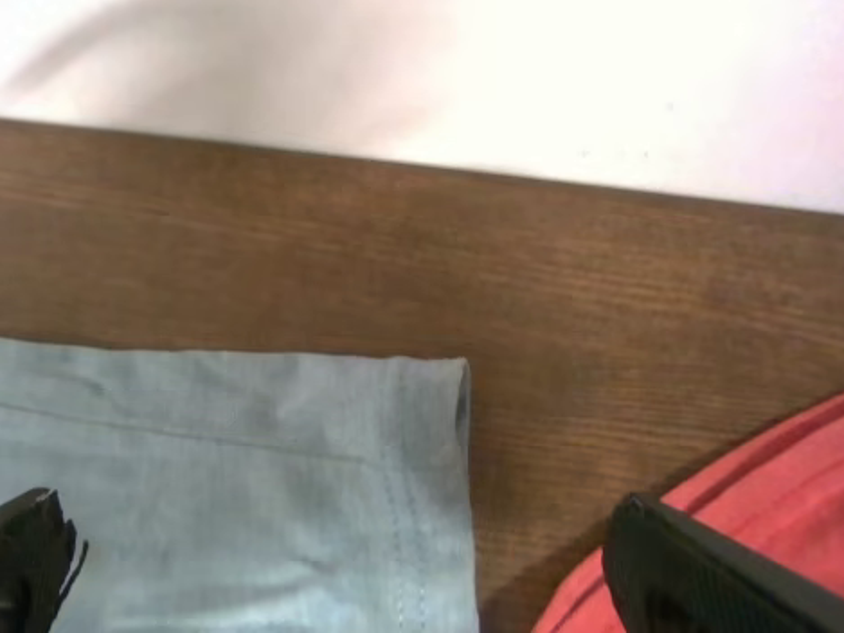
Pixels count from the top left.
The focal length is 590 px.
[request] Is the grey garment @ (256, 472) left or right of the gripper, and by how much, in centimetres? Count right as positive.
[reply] -2.3
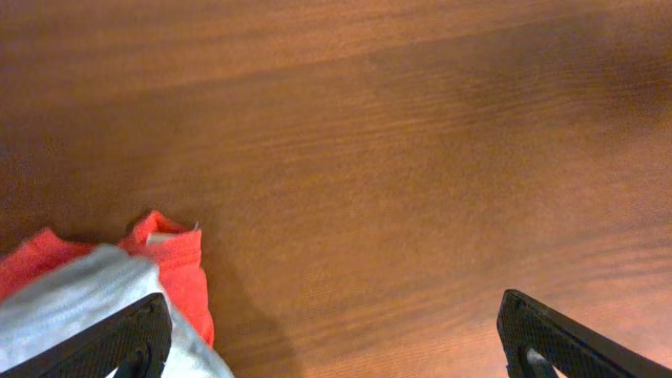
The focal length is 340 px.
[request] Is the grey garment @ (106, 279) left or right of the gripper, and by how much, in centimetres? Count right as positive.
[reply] -15.9
